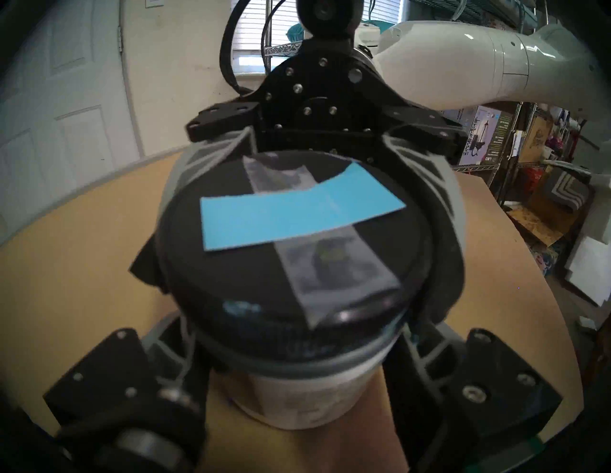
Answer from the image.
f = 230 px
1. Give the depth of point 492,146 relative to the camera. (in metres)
~1.043 m
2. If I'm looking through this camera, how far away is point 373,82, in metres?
~0.111 m
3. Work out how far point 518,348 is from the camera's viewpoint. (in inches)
~4.5 in
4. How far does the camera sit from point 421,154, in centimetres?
~9.3 cm
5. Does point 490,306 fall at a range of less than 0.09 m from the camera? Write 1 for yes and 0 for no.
0
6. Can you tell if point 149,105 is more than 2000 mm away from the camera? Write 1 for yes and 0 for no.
0
